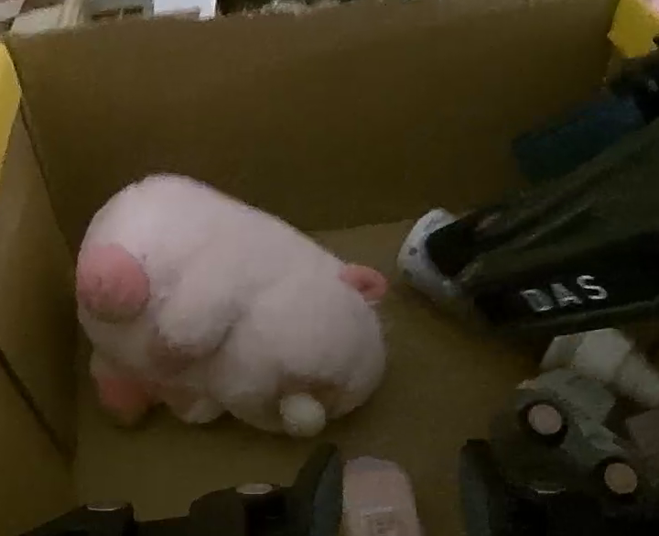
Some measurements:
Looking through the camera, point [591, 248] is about 11 cm away.
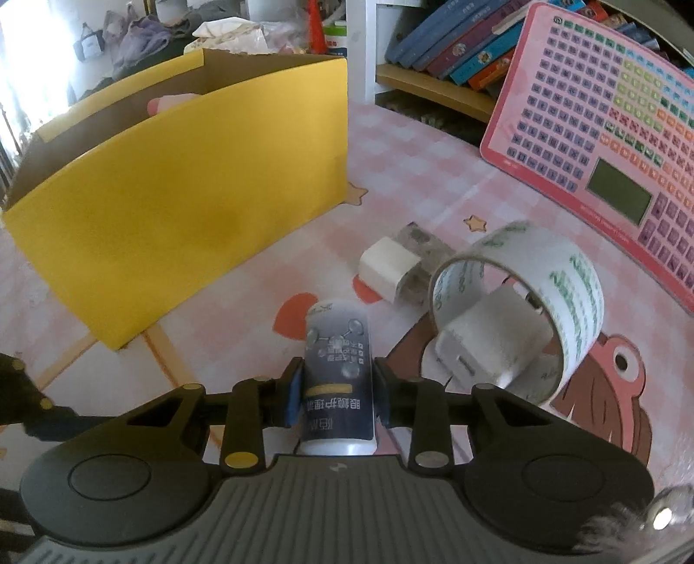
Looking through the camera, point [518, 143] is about 27 cm away.
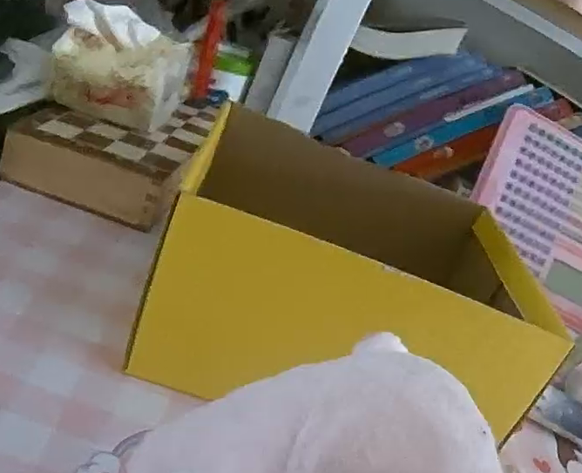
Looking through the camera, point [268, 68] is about 78 cm away.
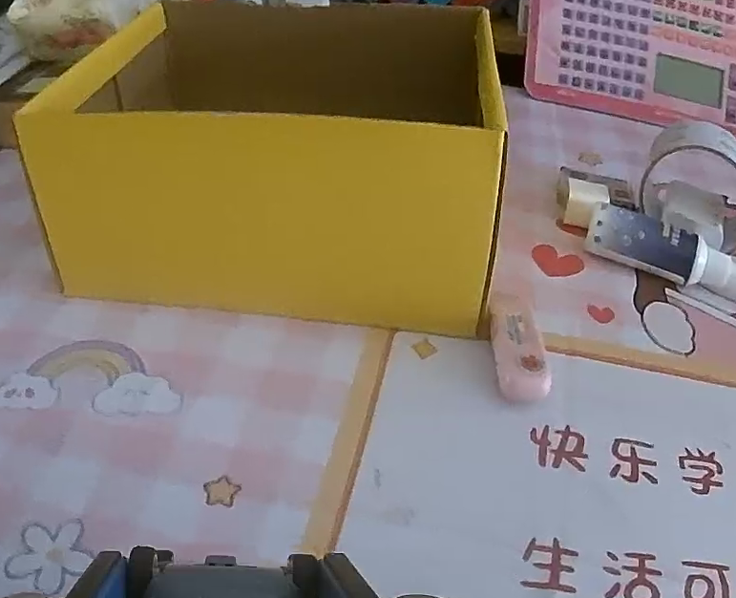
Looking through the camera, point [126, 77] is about 45 cm away.
